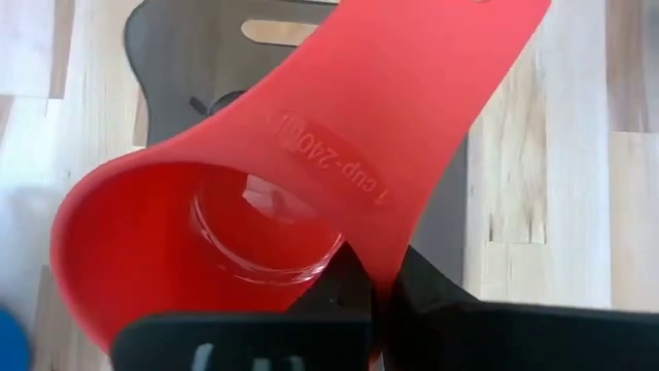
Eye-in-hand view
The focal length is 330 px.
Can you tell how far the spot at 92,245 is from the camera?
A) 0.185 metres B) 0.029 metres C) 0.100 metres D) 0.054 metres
C)
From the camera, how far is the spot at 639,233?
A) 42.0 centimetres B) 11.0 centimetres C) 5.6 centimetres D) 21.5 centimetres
D)
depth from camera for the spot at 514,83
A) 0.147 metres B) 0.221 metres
B)
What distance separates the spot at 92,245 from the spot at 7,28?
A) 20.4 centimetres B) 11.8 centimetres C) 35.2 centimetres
A)
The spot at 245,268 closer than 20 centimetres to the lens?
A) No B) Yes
B)
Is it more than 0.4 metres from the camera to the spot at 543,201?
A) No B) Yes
A)
